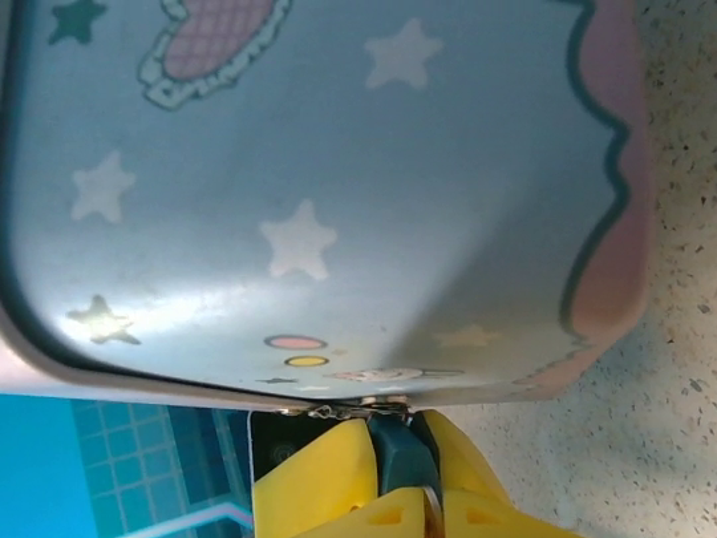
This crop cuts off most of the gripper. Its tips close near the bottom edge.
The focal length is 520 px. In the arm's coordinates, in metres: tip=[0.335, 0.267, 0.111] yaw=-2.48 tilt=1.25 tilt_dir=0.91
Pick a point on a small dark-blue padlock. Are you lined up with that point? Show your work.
Small dark-blue padlock: pixel (398, 452)
Going straight down, the gripper lands: right of the picture
Error right in the picture ~ -0.013 m
Error up in the picture ~ 0.005 m
Picture right, in the arm's axes = (cos(yaw), sin(yaw)) = (cos(-2.48), sin(-2.48)) = (-0.789, -0.614)
Picture up, in the arm's axes = (-sin(yaw), cos(yaw)) = (0.614, -0.789)
Move = error right * picture right + error up * picture up = -0.013 * (-0.789, -0.614) + 0.005 * (0.614, -0.789) = (0.013, 0.004) m
New position = tip + move = (0.335, 0.267) + (0.013, 0.004) = (0.348, 0.271) m
Length of the move = sqrt(0.013**2 + 0.004**2) = 0.014 m
Lined up (within 0.02 m)? 0.014 < 0.02, so yes
